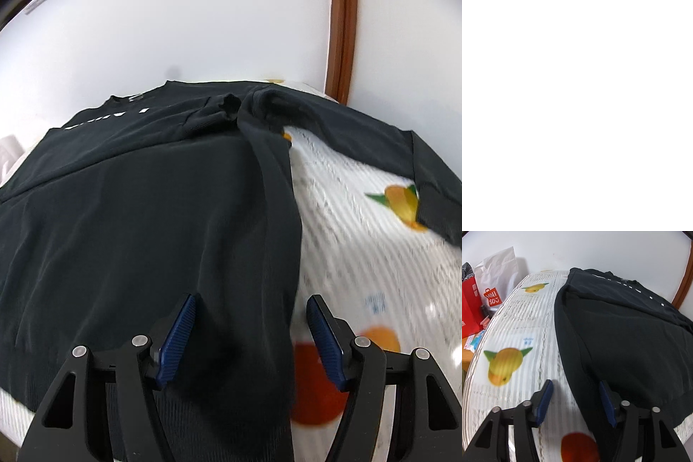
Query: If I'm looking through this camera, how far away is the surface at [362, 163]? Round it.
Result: Estimated at 23 cm.
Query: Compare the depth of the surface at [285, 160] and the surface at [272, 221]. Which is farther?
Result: The surface at [285, 160] is farther.
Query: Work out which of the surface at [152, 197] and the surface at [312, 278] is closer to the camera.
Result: The surface at [312, 278] is in front.
